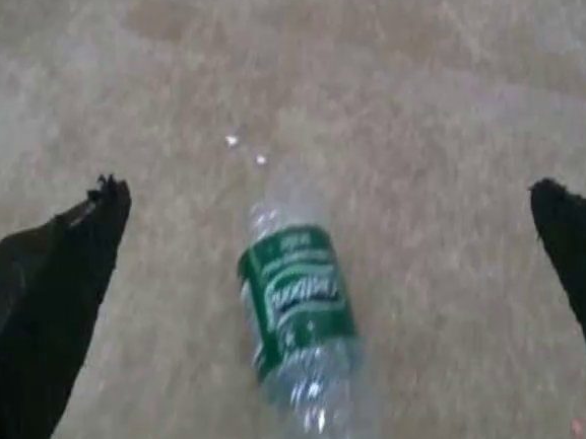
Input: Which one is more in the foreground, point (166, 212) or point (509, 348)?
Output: point (509, 348)
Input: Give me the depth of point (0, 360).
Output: about 7.4 centimetres
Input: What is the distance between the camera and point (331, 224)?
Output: about 35.6 centimetres
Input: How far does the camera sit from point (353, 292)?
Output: about 32.7 centimetres
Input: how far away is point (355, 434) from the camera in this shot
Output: about 25.2 centimetres
